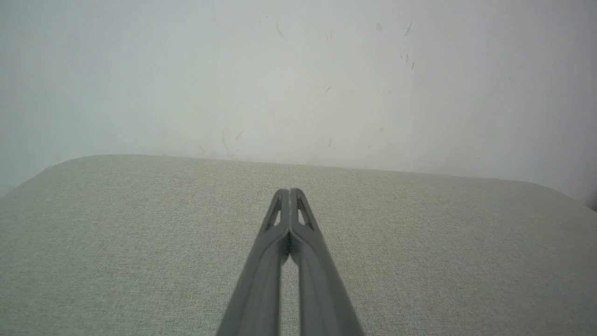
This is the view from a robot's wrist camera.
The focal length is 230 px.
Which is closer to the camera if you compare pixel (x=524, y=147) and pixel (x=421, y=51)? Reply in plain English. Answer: The closer one is pixel (x=421, y=51).
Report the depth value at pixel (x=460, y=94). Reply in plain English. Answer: Approximately 542mm.
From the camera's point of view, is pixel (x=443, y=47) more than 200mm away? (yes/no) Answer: yes
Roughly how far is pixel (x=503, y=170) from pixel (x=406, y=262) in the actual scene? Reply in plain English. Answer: Around 653mm, point to point.
